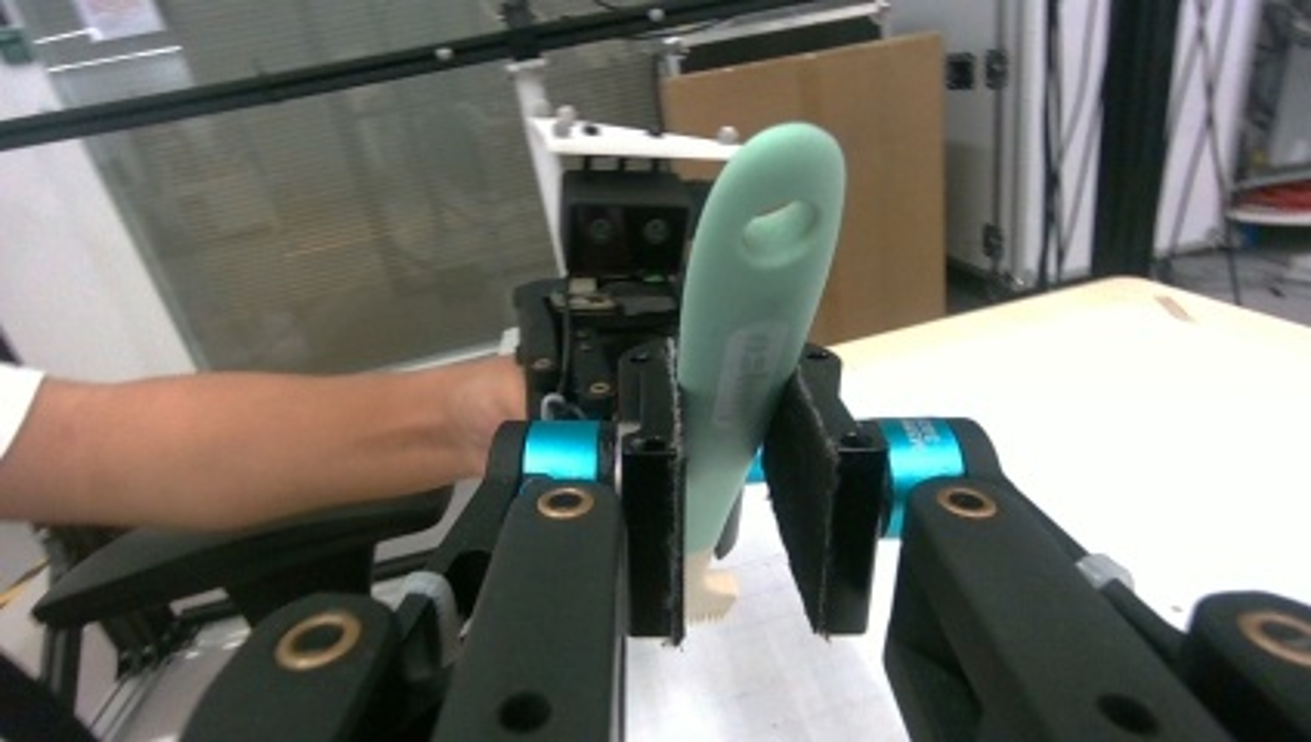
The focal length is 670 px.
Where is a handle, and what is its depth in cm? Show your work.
Pixel: (759, 357)
Opposite edges: (680, 328), (797, 358)
Size in pixels = sqrt((797 - 680)^2 + (358 - 328)^2) = 121 px
Physical size ≈ 1.7 cm
Depth = focal length * physical size / size in pixels = 670 * 1.7 / 121 = 9.4 cm
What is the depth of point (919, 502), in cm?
6.9
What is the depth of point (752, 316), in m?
0.089
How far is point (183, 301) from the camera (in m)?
2.231
